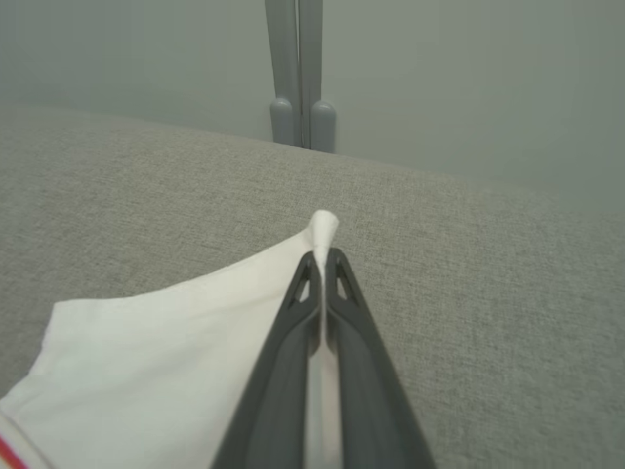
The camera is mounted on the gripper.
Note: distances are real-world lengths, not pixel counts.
how far away is the spot at x=467, y=241 from the spot at x=120, y=144
About 246 millimetres, straight-line.

In the actual world, the spot at x=335, y=39 is how far from the spot at x=438, y=165?
Around 247 millimetres.

depth check: the spot at x=49, y=26 beyond the spot at x=573, y=251? Return a boolean.
true

Camera distance of the spot at x=438, y=165?
About 518 millimetres.

closest to cam between the spot at x=467, y=241 and the spot at x=391, y=341?
The spot at x=391, y=341 is the nearer one.

